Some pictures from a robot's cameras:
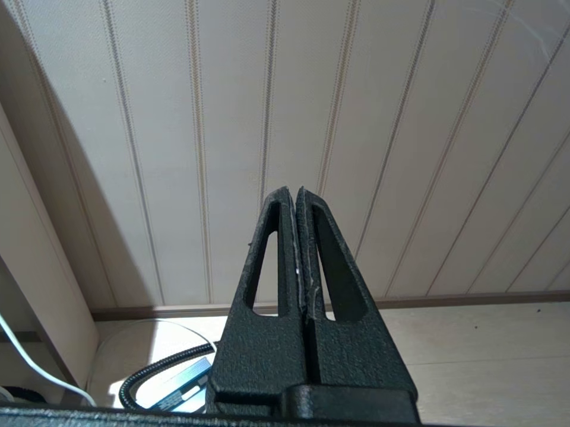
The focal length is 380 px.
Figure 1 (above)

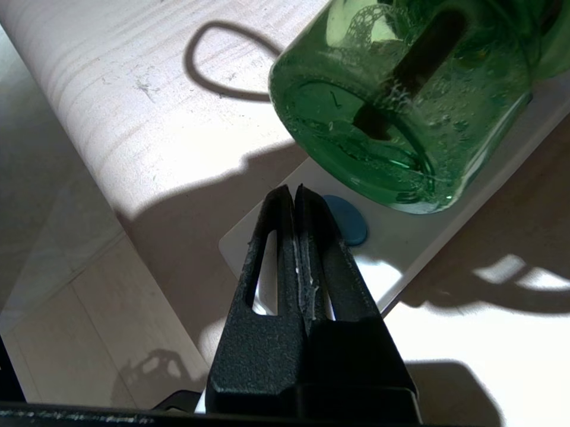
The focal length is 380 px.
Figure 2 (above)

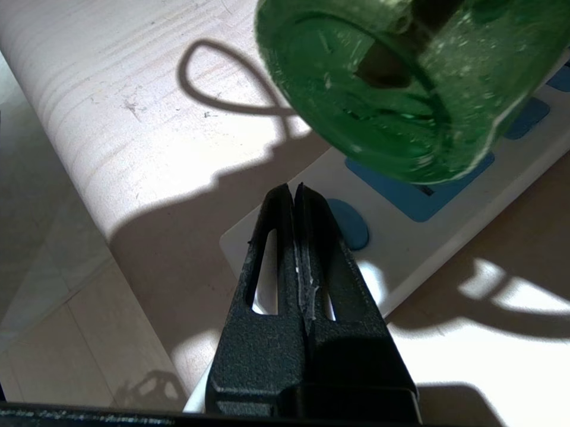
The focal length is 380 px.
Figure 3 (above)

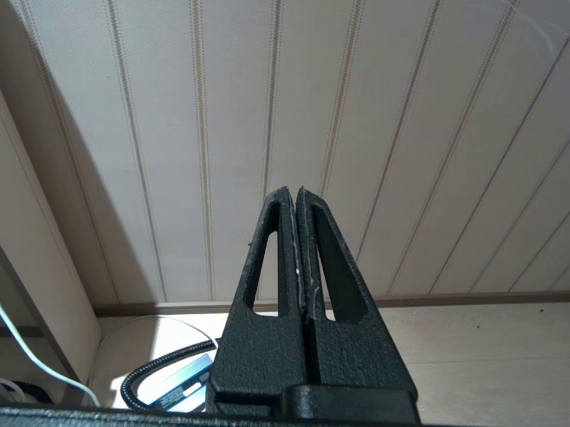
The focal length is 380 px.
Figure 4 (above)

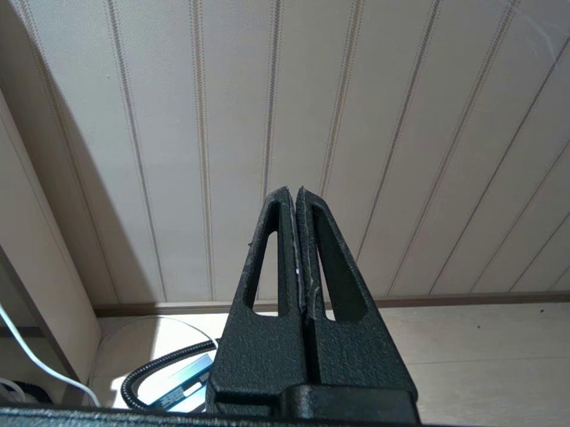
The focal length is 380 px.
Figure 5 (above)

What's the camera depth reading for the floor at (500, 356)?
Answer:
Depth: 1.137 m.
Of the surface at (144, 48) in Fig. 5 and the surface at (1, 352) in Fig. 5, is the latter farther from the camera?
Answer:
yep
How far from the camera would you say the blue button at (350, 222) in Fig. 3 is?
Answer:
Looks like 0.133 m.
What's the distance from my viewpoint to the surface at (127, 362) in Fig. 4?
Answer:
About 1.021 m.
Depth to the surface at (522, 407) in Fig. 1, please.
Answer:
1.043 m from the camera.
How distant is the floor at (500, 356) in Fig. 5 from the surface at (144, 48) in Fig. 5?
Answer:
It's about 1.211 m.
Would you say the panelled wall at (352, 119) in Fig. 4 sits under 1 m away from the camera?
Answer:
yep
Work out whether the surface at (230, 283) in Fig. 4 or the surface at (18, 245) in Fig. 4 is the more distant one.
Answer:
Looks like the surface at (230, 283) in Fig. 4.
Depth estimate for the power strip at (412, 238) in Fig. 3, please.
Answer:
0.130 m, roughly.
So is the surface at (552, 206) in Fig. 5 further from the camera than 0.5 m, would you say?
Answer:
yep
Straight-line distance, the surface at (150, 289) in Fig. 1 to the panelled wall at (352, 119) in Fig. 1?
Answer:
Close to 0.722 m.
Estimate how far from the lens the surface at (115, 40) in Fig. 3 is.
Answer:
Estimated at 0.241 m.
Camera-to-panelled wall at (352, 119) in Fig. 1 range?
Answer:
Around 0.772 m.
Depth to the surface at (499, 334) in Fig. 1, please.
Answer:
Somewhere near 1.191 m.
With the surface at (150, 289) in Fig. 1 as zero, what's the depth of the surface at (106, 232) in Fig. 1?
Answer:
That's about -0.163 m.
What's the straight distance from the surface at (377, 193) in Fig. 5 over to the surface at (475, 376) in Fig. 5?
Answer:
Approximately 0.609 m.
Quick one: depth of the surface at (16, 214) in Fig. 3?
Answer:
It's about 0.981 m away.
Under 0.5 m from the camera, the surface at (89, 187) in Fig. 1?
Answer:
nope
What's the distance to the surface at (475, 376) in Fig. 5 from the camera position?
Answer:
1.085 m, roughly.
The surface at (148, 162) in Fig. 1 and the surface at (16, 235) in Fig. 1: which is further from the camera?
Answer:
The surface at (148, 162) in Fig. 1, by depth.
